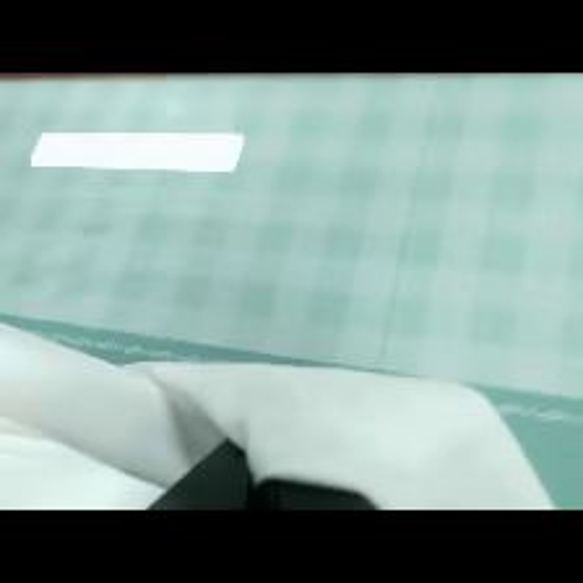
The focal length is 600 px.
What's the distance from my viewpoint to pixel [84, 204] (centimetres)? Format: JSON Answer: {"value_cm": 75.9}
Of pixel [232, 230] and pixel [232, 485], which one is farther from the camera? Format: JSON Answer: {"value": "pixel [232, 230]"}
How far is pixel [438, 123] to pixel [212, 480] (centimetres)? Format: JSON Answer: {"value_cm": 60.6}
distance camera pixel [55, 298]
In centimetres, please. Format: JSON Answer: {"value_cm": 72.1}
